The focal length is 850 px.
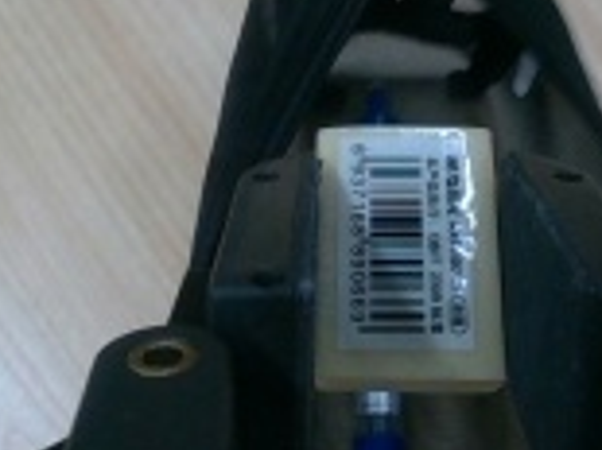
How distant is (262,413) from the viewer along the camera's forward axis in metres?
0.079

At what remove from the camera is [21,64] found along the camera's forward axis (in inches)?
9.94

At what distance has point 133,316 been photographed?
0.732ft

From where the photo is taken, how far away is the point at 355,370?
98 millimetres

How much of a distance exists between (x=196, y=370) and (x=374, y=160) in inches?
2.00

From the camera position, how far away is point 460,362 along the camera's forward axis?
98 millimetres

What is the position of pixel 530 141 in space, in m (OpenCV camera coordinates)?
(0.064, -0.024, 0.234)

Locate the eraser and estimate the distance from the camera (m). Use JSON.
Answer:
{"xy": [409, 257], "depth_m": 0.105}

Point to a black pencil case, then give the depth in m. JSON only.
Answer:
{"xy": [417, 32], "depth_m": 0.218}

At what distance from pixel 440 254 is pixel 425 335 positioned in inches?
0.44

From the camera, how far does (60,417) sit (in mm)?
215

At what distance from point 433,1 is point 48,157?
11.5 centimetres

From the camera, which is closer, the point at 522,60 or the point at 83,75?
the point at 522,60

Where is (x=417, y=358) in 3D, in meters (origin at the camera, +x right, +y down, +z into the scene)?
(0.014, 0.015, 0.098)

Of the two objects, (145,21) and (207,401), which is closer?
(207,401)

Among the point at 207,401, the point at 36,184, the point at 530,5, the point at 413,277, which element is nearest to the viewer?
the point at 207,401

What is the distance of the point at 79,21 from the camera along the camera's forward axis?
10.10 inches

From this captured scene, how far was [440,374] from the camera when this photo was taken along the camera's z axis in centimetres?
9.7
